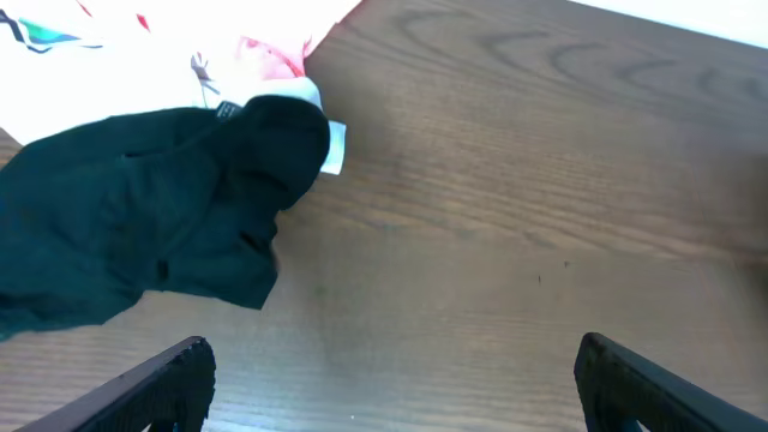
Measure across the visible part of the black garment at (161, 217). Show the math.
True span ≈ 14.4 cm
Edges: (149, 113), (171, 290)
Span in the image = √((171 - 149)² + (290 - 113)²) = 178 px
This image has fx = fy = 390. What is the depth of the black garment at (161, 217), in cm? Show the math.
Distance = focal length · true span / span in the image = 390 · 14.4 / 178 = 31.6 cm
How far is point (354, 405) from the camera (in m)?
0.338
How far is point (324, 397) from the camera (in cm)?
33.5
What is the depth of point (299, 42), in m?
0.401
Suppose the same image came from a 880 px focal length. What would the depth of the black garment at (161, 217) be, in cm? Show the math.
Distance = focal length · true span / span in the image = 880 · 14.4 / 178 = 71.2 cm
